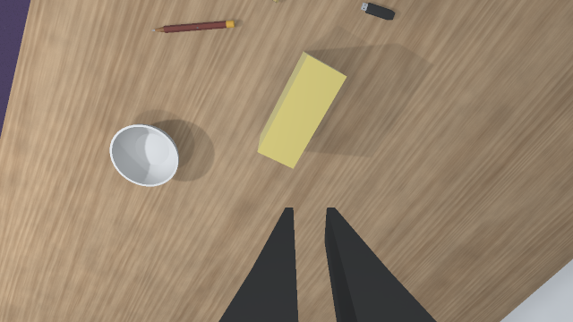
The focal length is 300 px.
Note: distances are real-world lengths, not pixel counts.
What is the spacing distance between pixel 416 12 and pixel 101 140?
1.550 ft

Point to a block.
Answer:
[299, 110]

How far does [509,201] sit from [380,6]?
0.387 meters

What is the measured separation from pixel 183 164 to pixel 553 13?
548mm

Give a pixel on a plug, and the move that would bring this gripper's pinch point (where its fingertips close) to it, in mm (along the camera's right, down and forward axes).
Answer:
(378,11), offset (106, -216, 253)

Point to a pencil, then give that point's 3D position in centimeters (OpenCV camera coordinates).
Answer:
(196, 27), at (-11.4, -16.9, 38.2)

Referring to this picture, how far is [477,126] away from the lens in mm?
452

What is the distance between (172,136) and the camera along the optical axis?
0.447 meters

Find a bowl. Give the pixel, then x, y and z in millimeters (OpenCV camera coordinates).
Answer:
(144, 155), at (-212, -9, 453)

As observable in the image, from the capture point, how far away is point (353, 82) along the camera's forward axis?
0.422 metres

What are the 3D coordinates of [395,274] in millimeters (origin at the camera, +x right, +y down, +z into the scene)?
(202, 210, 562)

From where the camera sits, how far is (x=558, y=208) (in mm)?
513

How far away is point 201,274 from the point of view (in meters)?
0.551

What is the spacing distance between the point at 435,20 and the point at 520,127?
0.705 feet

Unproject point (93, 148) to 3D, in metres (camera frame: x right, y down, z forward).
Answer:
(-0.288, -0.018, 0.451)

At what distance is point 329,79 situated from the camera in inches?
13.87

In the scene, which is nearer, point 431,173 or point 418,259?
point 431,173

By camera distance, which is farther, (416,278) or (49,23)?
(416,278)

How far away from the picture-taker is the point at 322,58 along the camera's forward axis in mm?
408

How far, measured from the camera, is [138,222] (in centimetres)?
50.4

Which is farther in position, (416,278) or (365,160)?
(416,278)
